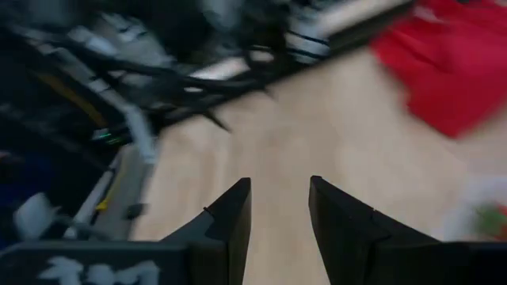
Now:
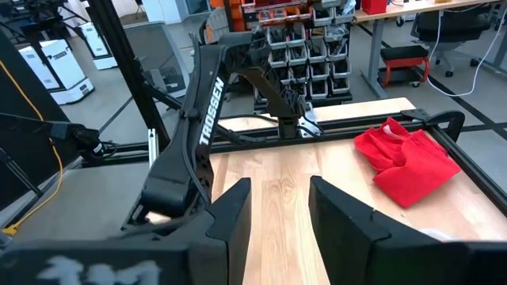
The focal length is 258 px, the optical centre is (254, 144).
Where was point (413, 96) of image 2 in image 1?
out of view
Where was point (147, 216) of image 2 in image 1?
hidden
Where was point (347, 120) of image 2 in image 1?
[364, 19]
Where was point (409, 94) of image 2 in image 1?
out of view
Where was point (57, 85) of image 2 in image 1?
hidden
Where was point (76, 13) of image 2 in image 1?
out of view
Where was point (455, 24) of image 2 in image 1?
out of view
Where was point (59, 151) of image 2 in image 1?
hidden
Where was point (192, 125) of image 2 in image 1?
moved
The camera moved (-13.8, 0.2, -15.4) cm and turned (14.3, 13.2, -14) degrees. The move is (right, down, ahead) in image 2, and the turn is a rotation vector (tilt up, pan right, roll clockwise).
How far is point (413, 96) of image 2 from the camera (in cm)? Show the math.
Same point in image 1: out of view, so can't triangulate
Estimated depth ≈ 238.6 cm
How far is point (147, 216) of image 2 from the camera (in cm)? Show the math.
Same point in image 1: hidden, so can't triangulate
Estimated depth ≈ 32.1 cm
